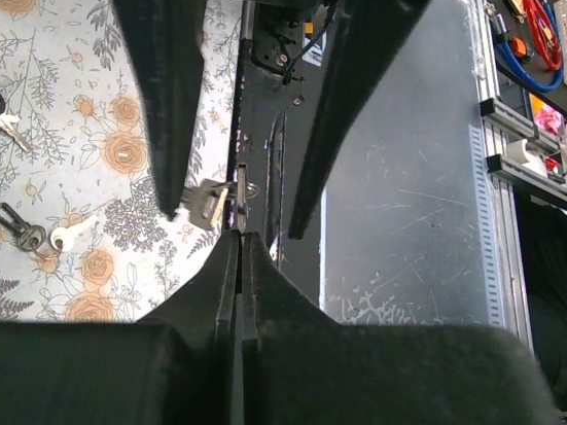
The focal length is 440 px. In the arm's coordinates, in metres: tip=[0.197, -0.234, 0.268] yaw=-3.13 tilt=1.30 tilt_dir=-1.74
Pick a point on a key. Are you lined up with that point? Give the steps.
Key: at (62, 239)
Where the gripper would land if it went straight down: (71, 305)
Gap right in the image ~ -0.014 m
Gap up in the image ~ 0.051 m
Image right, in the arm's axes = (cos(yaw), sin(yaw)) = (cos(-3.13), sin(-3.13)) = (-1.000, -0.012)
Image up, in the arm's axes = (-sin(yaw), cos(yaw)) = (0.012, -1.000)
Move = gap right * image right + gap up * image up = -0.014 * (-1.000, -0.012) + 0.051 * (0.012, -1.000) = (0.015, -0.051) m
Goal = tip + move = (0.197, -0.234) + (0.015, -0.051) = (0.212, -0.285) m
Length of the move = sqrt(0.015**2 + (-0.051)**2) = 0.053 m
Lined up (within 0.02 m)? 0.053 >= 0.02, so no
